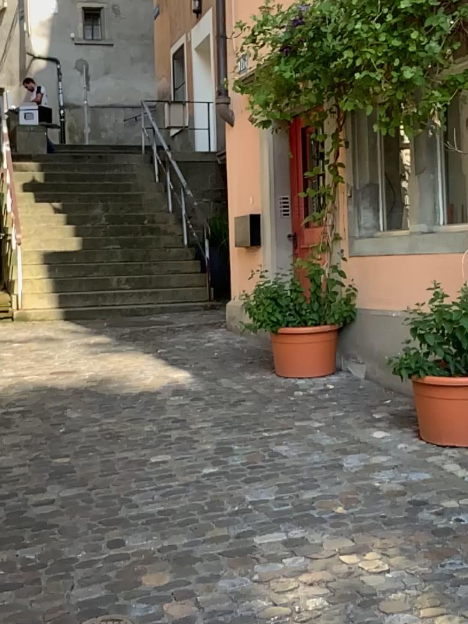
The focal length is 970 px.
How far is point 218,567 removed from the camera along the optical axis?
3416 millimetres

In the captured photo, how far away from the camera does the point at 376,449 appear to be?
4.85 meters

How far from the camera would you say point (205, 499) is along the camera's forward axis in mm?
4171

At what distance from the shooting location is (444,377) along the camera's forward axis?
4716mm

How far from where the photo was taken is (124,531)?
381 centimetres

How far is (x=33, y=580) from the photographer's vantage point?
3.36 m
